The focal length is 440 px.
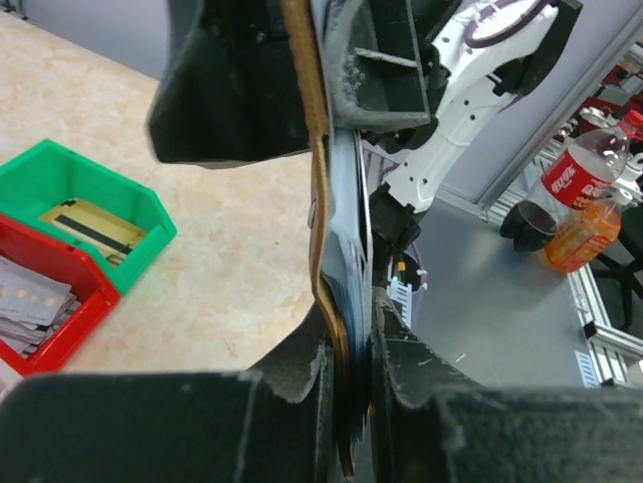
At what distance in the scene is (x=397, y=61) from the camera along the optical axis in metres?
0.167

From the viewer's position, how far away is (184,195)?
26.62 inches

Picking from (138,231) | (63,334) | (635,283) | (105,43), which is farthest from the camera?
(635,283)

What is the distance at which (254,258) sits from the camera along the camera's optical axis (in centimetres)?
64.6

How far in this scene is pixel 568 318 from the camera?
0.815 meters

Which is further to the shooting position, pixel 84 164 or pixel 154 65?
pixel 154 65

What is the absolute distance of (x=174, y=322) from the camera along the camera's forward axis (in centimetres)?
53.8

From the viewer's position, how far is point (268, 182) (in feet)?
2.512

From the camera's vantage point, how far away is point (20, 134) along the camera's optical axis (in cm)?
64.2

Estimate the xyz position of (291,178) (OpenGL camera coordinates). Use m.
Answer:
(-0.052, 0.114, -0.796)

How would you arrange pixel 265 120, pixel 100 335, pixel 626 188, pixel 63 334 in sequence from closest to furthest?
1. pixel 265 120
2. pixel 63 334
3. pixel 100 335
4. pixel 626 188

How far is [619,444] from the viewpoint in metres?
0.036

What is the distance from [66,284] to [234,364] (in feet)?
0.670

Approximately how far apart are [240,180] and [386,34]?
1.947 feet

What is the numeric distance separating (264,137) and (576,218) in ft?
2.750

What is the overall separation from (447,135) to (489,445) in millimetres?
541

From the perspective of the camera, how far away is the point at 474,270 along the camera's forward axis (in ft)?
2.649

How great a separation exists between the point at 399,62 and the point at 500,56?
29.3 centimetres

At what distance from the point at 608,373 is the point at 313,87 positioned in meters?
0.879

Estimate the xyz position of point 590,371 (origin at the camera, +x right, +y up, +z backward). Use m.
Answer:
(0.483, -0.234, -0.739)

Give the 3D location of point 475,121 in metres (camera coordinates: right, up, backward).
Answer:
(0.189, 0.147, -0.516)

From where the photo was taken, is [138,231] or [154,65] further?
[154,65]

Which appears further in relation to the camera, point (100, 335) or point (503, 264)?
point (503, 264)
